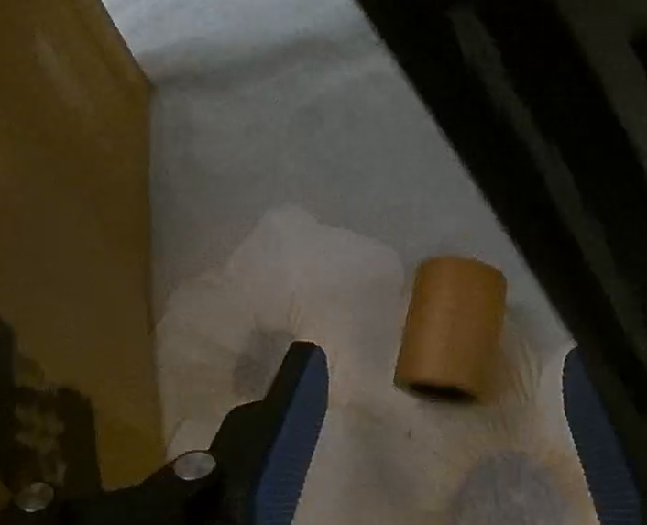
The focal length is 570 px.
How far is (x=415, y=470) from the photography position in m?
0.123

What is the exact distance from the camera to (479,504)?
11.5cm

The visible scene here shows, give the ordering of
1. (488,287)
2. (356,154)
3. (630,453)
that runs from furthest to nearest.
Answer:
(356,154), (488,287), (630,453)

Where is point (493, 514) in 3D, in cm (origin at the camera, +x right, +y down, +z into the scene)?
(3.5, 5.7, 11.3)

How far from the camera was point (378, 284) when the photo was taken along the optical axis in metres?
0.147

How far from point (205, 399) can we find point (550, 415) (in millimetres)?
89

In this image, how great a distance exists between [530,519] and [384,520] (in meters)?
0.033

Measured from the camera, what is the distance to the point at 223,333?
0.157 meters

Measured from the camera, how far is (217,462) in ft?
0.273

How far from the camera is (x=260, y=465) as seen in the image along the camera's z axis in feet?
0.270

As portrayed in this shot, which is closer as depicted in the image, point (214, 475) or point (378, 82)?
point (214, 475)

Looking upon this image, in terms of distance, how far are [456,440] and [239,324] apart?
67 millimetres

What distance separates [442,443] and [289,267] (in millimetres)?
65

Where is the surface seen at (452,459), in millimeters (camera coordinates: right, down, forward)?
(28, 46, 122)

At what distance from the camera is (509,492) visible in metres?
0.114

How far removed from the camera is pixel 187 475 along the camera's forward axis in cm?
8.0

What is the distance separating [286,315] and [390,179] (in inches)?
1.93

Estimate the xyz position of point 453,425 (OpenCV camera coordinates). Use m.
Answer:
(0.029, 0.039, 0.125)

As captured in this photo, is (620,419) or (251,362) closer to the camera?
(620,419)

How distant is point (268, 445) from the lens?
0.087 metres

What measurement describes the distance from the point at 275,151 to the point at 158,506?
0.127 metres

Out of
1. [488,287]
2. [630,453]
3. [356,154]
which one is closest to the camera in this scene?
[630,453]
